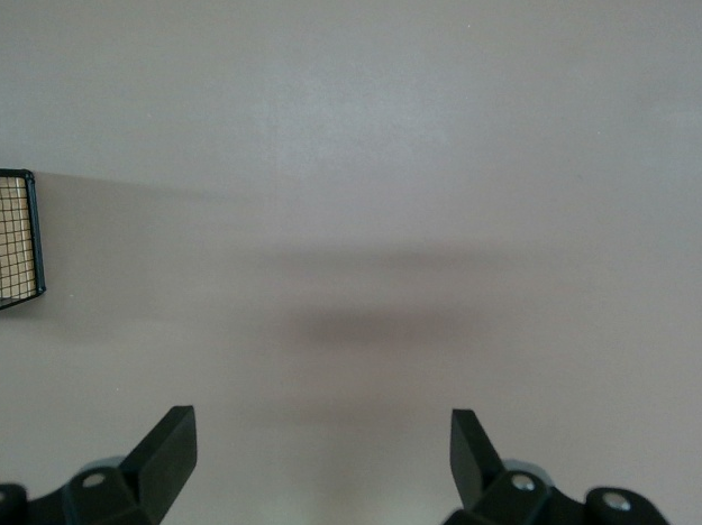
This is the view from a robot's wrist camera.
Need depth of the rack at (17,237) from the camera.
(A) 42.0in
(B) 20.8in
B
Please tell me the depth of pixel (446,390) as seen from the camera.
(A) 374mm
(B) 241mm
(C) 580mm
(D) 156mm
C
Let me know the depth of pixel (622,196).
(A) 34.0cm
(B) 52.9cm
B
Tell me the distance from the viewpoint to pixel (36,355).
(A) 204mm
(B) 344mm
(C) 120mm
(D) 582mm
D
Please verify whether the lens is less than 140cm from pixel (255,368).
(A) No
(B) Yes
B
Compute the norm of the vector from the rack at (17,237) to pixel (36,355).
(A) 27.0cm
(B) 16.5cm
B
